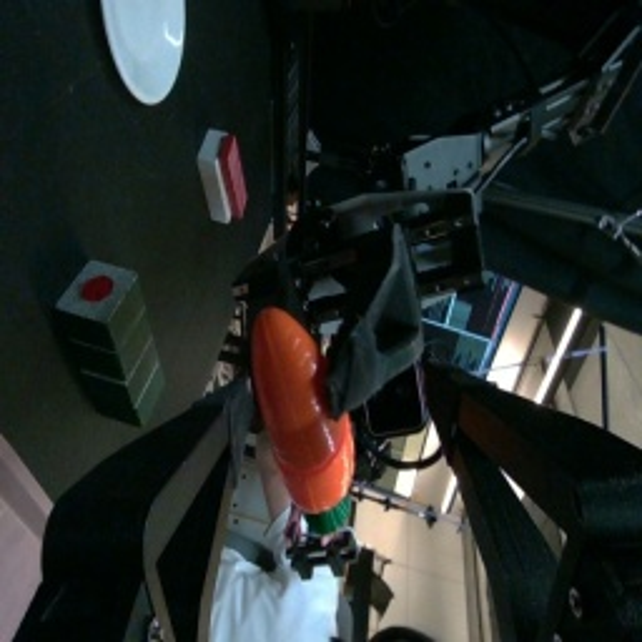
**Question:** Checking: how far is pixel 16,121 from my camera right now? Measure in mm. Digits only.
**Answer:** 192

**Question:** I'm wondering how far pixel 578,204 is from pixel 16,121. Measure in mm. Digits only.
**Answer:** 855

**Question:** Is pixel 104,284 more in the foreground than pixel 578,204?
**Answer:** yes

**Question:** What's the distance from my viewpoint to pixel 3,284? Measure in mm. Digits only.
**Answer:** 200

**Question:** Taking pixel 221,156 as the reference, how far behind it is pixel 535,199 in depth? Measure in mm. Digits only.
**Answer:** 379

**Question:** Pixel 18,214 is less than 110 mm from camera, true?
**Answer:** no

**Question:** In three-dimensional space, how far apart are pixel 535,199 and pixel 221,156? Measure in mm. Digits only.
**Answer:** 642

